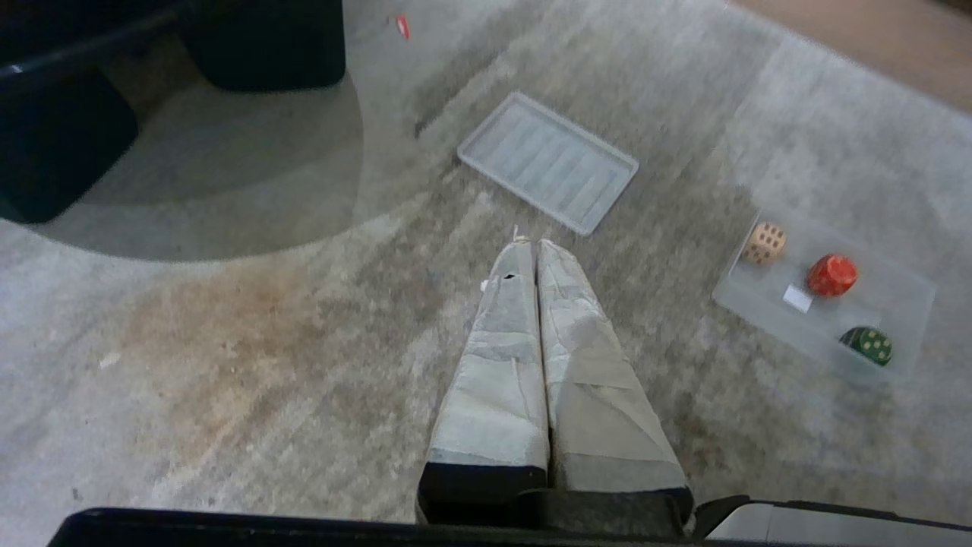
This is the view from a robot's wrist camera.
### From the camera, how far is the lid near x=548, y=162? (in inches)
34.0 inches or so.

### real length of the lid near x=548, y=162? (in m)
Estimated 0.278 meters.

